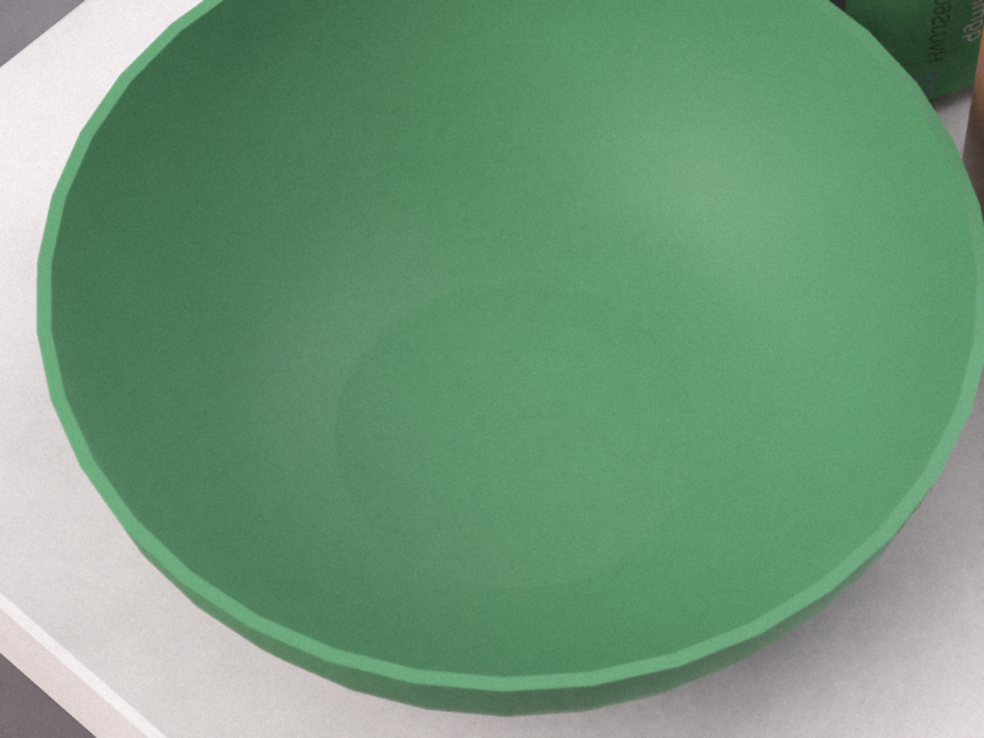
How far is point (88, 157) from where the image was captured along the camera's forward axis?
735mm

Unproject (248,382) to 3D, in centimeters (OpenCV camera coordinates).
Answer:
(-5.3, 0.3, 76.8)

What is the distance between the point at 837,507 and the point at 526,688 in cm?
10.0

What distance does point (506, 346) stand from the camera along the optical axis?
780 mm

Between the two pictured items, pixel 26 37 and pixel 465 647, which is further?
pixel 26 37

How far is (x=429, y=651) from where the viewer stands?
72.7 cm

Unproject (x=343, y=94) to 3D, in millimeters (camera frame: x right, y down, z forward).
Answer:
(-33, -61, 784)

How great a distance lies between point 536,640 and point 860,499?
74mm

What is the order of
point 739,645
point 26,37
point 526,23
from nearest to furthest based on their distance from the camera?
point 739,645 → point 526,23 → point 26,37

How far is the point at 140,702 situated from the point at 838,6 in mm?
219

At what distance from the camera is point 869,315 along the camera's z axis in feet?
2.476

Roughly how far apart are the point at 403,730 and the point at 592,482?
70mm

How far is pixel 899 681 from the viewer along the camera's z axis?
0.737 meters

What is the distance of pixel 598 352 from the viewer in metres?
0.779

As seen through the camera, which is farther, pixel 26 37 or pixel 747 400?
pixel 26 37

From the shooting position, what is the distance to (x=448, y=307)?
0.786 m

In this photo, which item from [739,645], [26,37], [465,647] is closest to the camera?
[739,645]

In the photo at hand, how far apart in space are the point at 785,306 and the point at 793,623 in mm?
112

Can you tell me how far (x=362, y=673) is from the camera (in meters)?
0.668

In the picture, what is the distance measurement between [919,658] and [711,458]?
63 millimetres

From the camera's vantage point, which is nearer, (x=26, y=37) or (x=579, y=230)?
(x=579, y=230)

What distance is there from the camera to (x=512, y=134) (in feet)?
2.602

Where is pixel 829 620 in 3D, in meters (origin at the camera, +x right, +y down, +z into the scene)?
(0.071, 0.053, 0.746)
